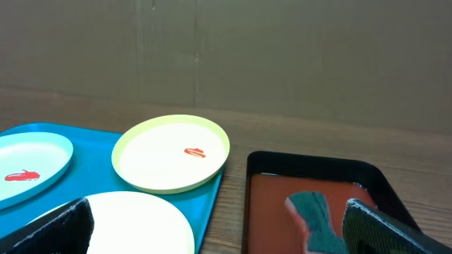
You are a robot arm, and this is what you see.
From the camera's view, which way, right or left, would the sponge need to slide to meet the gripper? Left.
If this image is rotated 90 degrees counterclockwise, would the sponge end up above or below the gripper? Above.
